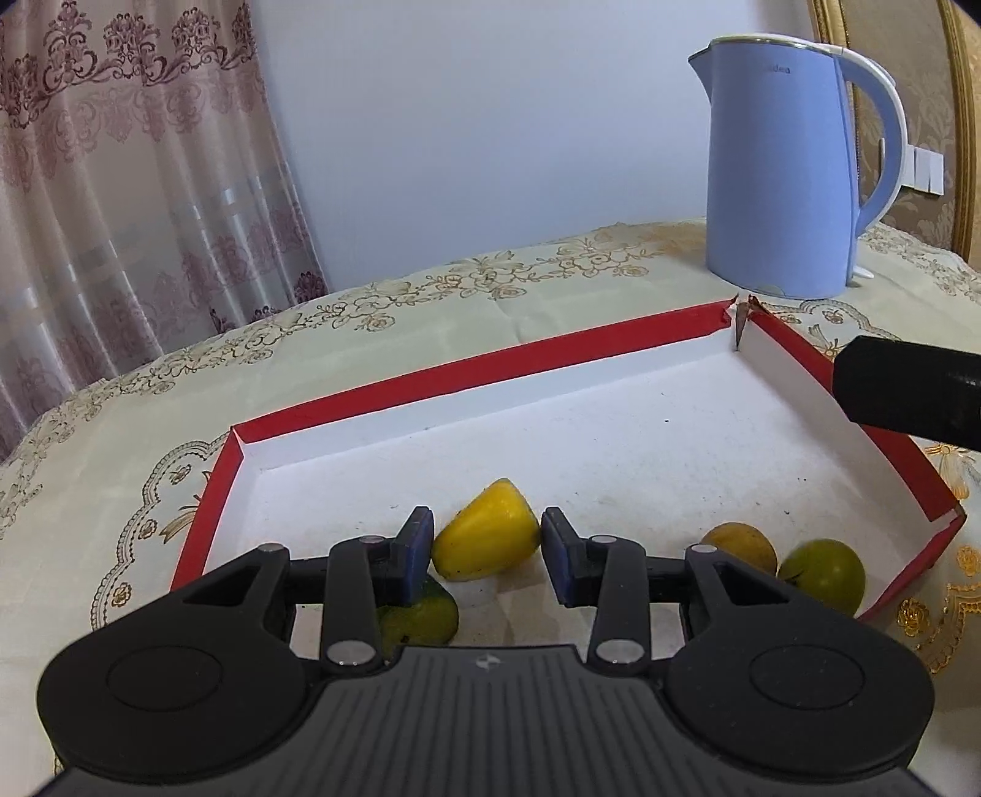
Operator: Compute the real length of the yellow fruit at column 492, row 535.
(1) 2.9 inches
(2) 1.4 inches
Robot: 2
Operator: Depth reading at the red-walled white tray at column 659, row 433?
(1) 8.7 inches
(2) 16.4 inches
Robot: 1
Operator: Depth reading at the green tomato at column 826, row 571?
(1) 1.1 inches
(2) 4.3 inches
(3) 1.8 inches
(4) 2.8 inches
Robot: 2
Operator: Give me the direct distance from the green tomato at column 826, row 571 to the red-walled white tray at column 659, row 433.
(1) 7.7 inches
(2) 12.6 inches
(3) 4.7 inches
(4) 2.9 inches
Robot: 3
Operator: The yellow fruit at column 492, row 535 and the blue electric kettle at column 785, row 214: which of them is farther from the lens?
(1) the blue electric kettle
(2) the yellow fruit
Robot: 1
